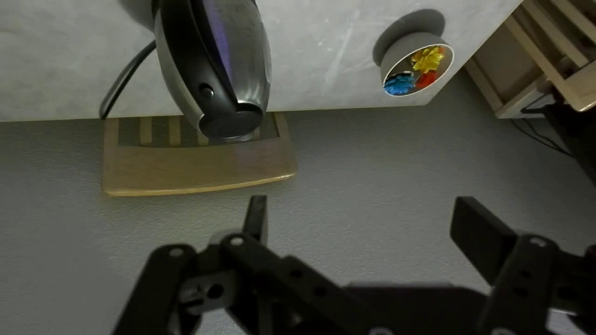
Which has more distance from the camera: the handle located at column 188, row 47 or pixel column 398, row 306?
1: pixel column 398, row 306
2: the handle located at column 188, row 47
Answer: 2: the handle located at column 188, row 47
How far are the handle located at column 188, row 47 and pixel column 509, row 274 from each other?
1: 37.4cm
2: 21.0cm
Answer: 1: 37.4cm
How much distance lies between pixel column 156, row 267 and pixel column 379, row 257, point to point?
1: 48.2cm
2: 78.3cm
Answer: 2: 78.3cm
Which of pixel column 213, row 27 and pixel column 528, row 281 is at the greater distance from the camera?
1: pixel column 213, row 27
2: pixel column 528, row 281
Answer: 1: pixel column 213, row 27
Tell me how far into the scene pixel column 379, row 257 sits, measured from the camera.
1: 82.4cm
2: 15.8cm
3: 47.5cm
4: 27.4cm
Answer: 1: 82.4cm
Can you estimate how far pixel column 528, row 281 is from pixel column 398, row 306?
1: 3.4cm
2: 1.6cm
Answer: 1: 3.4cm
